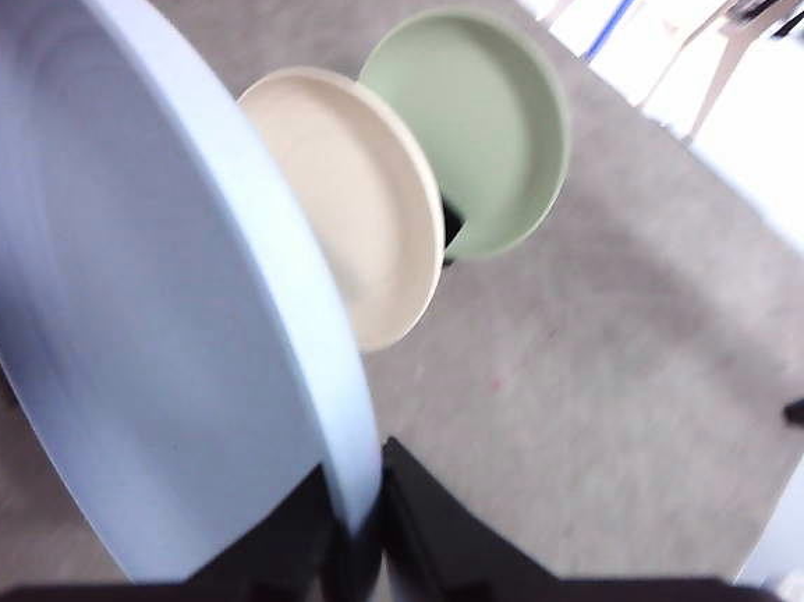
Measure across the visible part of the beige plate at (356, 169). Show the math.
Actual span ≈ 17.2 cm
Edges: (301, 67), (422, 311)
Apparent span = √((422 - 301)² + (311 - 67)²) = 272 px
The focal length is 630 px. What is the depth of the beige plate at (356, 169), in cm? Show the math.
Distance from the camera = focal length · actual span / apparent span = 630 · 17.2 / 272 = 39.8 cm
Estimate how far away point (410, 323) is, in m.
0.415
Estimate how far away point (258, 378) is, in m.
0.149
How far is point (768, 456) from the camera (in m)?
0.588
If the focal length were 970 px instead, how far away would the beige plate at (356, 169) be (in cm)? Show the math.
Distance from the camera = focal length · actual span / apparent span = 970 · 17.2 / 272 = 61.3 cm
